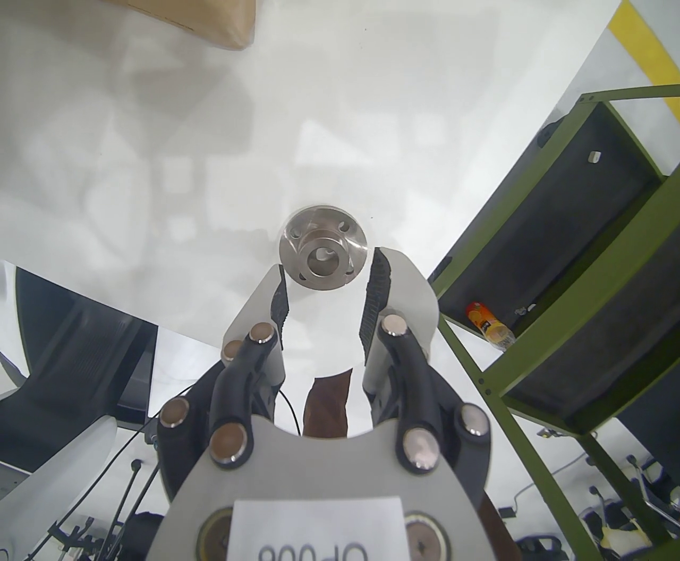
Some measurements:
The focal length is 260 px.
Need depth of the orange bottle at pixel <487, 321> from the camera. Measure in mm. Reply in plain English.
715 mm or so.

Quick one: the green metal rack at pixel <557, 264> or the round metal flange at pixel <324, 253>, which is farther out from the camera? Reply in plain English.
Probably the green metal rack.

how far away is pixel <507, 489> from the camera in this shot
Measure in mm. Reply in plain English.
I'd estimate 1666 mm.

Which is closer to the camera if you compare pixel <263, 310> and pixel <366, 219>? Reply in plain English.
Pixel <263, 310> is nearer the lens.

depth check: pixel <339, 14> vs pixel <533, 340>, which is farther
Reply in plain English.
My answer is pixel <533, 340>.

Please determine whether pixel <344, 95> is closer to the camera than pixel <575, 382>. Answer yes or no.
Yes

